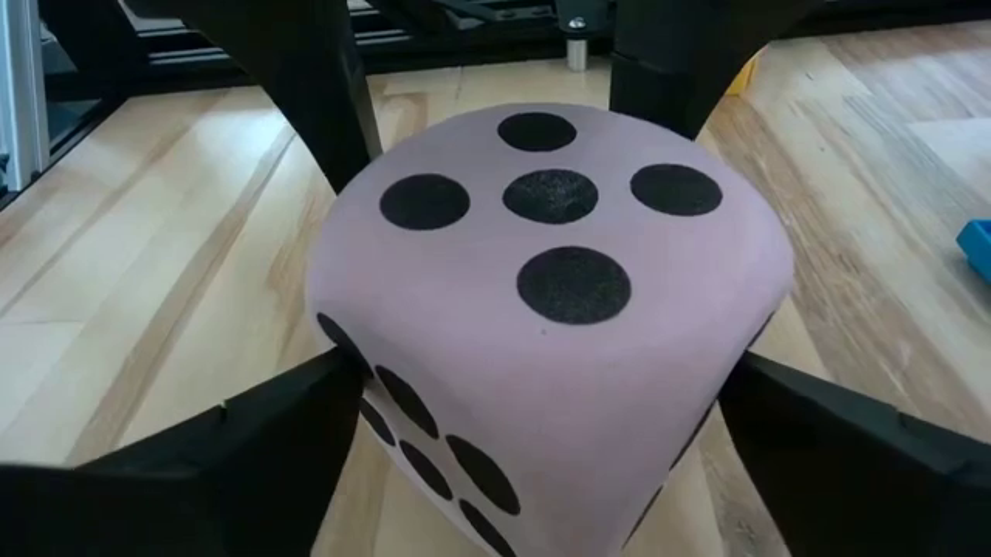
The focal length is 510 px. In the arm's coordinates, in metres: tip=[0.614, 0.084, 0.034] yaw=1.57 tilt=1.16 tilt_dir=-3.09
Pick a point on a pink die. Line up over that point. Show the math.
Pink die: at (548, 285)
Spot straight below the gripper: (546, 366)
Error right in the image ≈ 0.001 m
Error up in the image ≈ -0.015 m, after correcting for the viewing angle (in raw pixels, the point is above the landing spot)
Image right, in the arm's axes = (cos(yaw), sin(yaw)) = (cos(1.57), sin(1.57)) = (0.001, 1.000)
Image up, in the arm's axes = (-sin(yaw), cos(yaw)) = (-1.000, 0.001)
Move = error right × image right + error up × image up = 0.001 × (0.001, 1.000) + (-0.015) × (-1.000, 0.001) = (0.015, 0.001) m
Target = tip + move = (0.614, 0.084) + (0.015, 0.001) = (0.629, 0.085) m
Length of the move = √(0.015² + 0.001²) = 0.015 m
Lined up before the move (within 0.02 m)? 0.015 < 0.02, so yes
